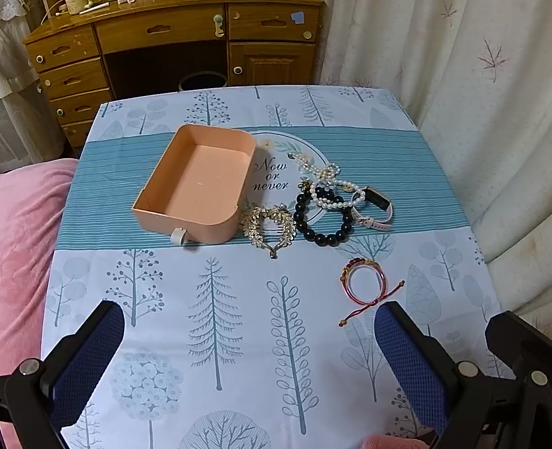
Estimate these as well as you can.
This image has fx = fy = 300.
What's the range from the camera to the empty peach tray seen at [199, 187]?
42.8 centimeters.

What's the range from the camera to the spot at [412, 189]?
46.4 centimeters.

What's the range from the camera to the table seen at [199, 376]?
29.4 centimeters.

